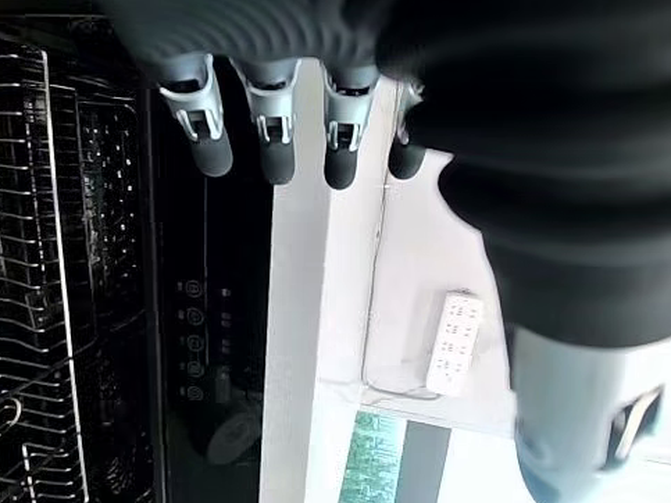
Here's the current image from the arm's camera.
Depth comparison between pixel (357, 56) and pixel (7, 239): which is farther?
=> pixel (7, 239)
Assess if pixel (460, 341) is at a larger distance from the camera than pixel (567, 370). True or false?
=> true
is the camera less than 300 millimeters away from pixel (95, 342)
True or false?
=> false
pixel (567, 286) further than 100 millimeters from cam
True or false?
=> false
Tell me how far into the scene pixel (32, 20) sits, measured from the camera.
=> 316 millimeters
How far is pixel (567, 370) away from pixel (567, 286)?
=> 20 millimeters
